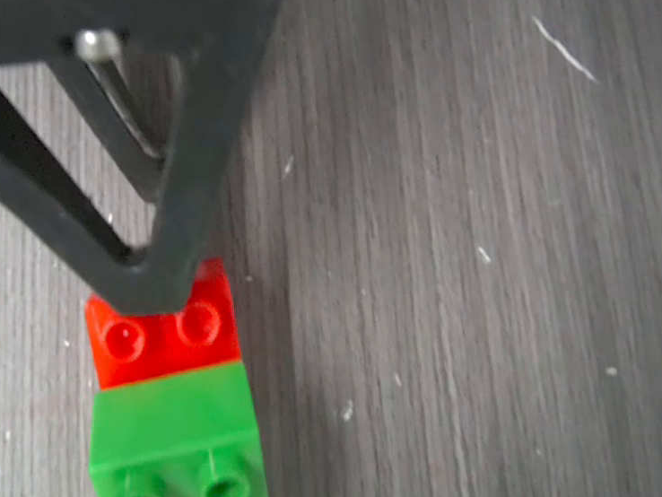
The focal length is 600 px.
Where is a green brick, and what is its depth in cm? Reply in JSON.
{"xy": [178, 462], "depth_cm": 11.0}
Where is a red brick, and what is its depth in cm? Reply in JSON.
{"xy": [161, 350], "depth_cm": 12.7}
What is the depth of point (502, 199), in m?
0.165
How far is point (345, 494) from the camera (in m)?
0.150
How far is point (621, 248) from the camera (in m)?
0.164
